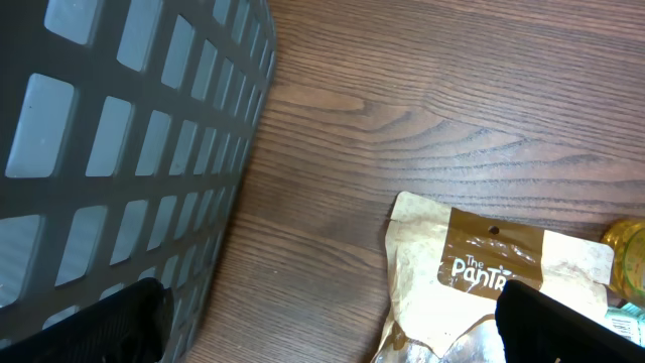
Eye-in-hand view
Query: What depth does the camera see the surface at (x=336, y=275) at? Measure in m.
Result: Approximately 0.283 metres.
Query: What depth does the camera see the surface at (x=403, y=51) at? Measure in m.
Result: Approximately 0.272 metres.
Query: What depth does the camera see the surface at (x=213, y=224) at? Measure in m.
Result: Approximately 0.249 metres.
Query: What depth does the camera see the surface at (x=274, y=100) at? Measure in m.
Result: Approximately 0.289 metres.
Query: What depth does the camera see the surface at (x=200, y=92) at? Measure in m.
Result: Approximately 0.160 metres.
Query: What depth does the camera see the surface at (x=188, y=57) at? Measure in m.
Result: Approximately 0.141 metres.
